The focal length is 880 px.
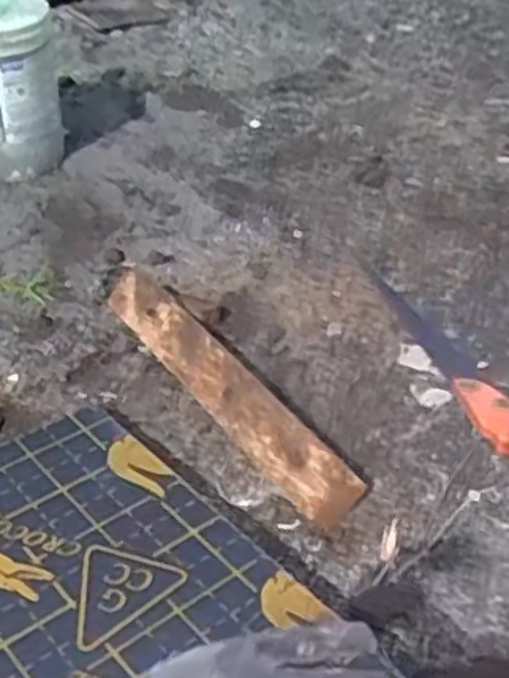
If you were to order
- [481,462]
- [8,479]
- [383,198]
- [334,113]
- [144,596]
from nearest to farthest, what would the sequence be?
1. [144,596]
2. [8,479]
3. [481,462]
4. [383,198]
5. [334,113]

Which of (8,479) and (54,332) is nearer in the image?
(8,479)

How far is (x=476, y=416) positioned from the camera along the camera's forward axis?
2.783 ft

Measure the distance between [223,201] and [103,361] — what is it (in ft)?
1.27

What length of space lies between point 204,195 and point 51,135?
0.761ft

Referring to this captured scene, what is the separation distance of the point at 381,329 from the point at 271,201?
322 mm

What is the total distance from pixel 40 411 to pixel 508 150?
93.3 centimetres

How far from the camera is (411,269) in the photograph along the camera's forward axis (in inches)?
42.61

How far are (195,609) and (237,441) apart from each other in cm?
19.4

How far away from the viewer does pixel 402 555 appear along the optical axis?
0.72 meters

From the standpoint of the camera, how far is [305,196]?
123.6 centimetres

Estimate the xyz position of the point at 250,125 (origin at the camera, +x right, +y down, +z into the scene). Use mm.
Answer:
(-6, -341, 1416)

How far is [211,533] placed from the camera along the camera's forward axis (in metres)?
0.68

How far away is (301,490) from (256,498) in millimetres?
50

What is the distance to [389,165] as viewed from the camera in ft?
4.32

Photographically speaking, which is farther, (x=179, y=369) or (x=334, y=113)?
(x=334, y=113)

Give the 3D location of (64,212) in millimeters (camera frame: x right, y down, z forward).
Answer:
(-253, -168, 1175)

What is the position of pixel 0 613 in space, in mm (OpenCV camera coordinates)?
(-178, 193, 617)

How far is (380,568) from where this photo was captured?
2.345ft

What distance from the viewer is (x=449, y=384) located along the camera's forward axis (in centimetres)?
89.4

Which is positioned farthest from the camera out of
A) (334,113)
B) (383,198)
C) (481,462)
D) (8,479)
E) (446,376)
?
(334,113)

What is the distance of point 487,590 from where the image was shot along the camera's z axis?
702mm
